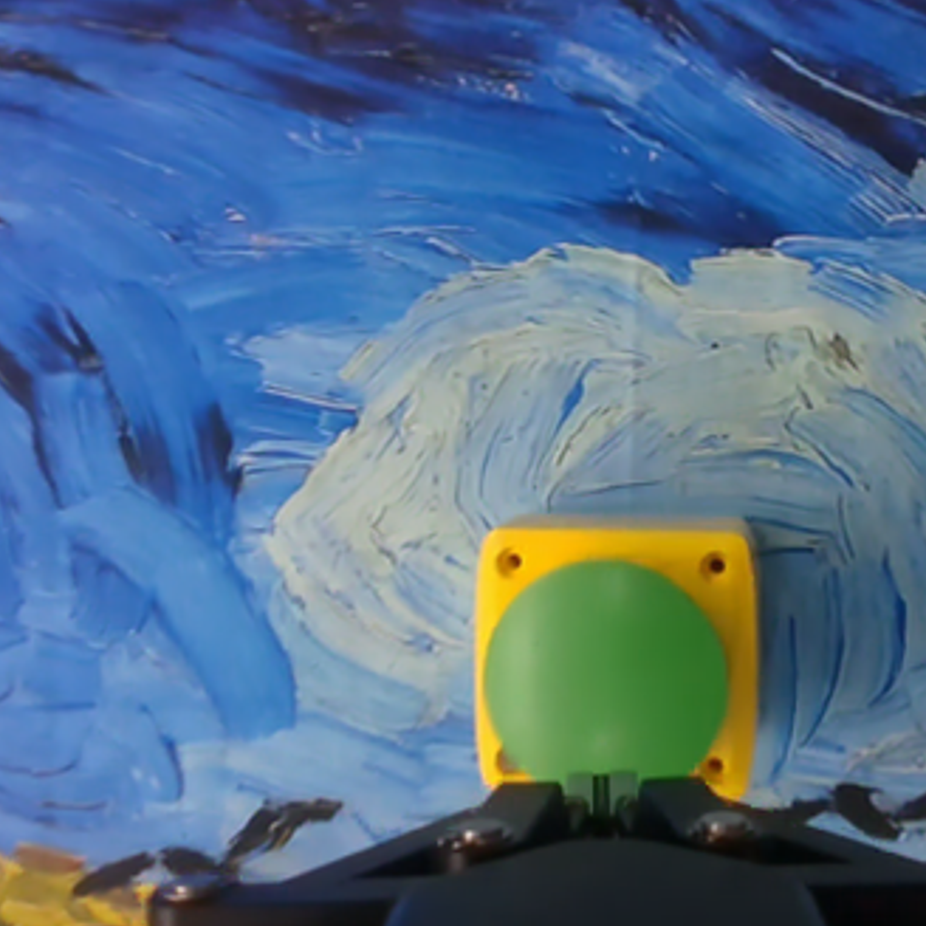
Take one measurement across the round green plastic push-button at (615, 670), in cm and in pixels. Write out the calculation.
Actual size ~ 5.7 cm
Opposite edges: (483, 674), (723, 667)
Apparent size = sqrt((723 - 483)**2 + (674 - 667)**2) = 240 px
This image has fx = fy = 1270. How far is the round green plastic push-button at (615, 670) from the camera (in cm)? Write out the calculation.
Depth = focal length * actual size / apparent size = 1270 * 5.7 / 240 = 30.2 cm
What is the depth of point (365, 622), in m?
0.395
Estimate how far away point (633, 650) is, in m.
0.299
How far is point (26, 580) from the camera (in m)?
0.407
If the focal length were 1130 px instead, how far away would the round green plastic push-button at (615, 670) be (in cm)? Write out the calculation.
Depth = focal length * actual size / apparent size = 1130 * 5.7 / 240 = 26.8 cm
